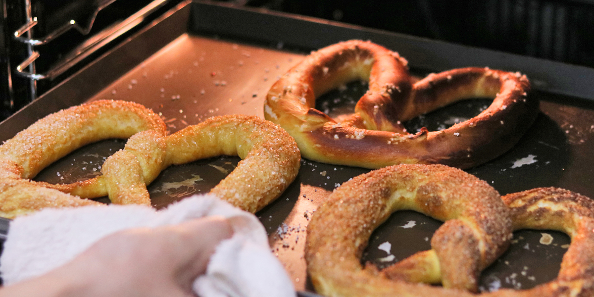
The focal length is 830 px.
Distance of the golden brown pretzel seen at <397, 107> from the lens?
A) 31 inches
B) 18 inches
B) 18 inches
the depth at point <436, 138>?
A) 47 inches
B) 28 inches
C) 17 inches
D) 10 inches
C) 17 inches
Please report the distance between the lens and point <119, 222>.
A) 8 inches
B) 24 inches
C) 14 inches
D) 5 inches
C) 14 inches
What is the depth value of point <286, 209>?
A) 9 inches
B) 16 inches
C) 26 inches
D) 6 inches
B) 16 inches
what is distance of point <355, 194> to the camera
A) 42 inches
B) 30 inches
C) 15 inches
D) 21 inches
C) 15 inches
